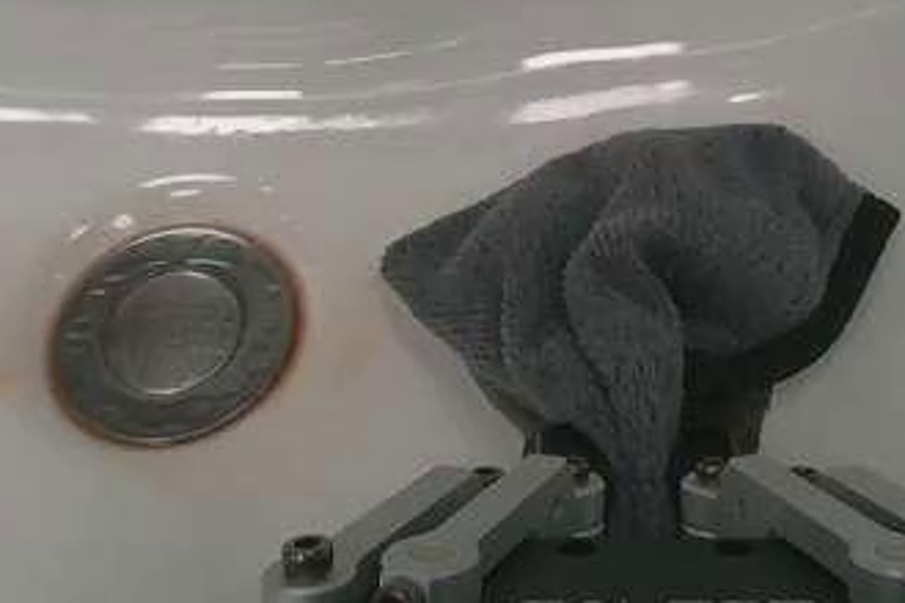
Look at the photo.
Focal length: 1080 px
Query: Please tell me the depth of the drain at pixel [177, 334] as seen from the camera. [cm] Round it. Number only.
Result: 26
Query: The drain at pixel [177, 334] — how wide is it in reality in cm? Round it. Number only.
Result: 6
